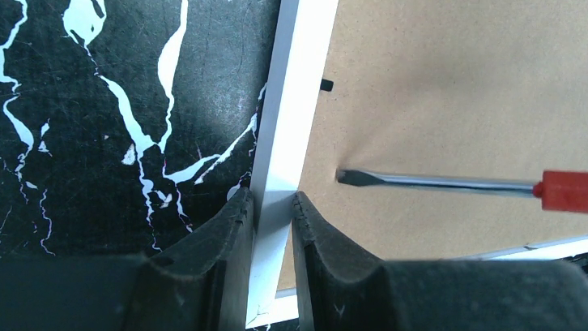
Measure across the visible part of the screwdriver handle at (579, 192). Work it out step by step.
True span: about 1.2 cm
Edges: (579, 212), (580, 172)
Apparent span = sqrt((580 - 579)^2 + (212 - 172)^2) = 40 px
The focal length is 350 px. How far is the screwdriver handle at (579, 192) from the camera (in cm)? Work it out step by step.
Distance = focal length * true span / apparent span = 350 * 1.2 / 40 = 10.5 cm
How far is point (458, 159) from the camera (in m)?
0.191
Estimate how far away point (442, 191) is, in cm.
19.7
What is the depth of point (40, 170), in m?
0.115
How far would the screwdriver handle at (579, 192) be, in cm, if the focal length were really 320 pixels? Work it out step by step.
Distance = focal length * true span / apparent span = 320 * 1.2 / 40 = 9.6 cm
